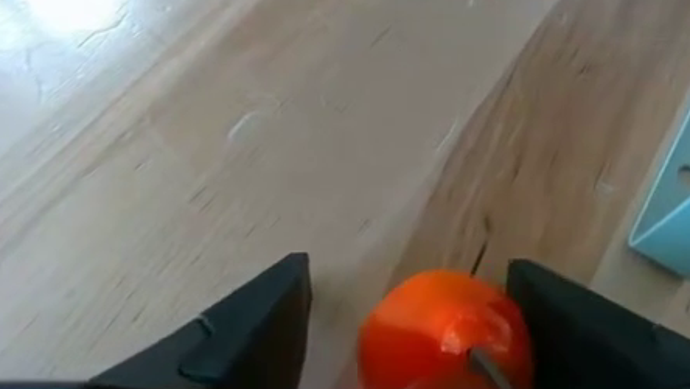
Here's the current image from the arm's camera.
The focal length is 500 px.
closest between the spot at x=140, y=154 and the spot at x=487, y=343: The spot at x=487, y=343
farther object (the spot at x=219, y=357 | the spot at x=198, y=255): The spot at x=198, y=255
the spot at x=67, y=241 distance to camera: 10.4 cm
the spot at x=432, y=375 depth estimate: 7.1 cm
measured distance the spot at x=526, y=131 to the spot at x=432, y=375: 6.8 cm
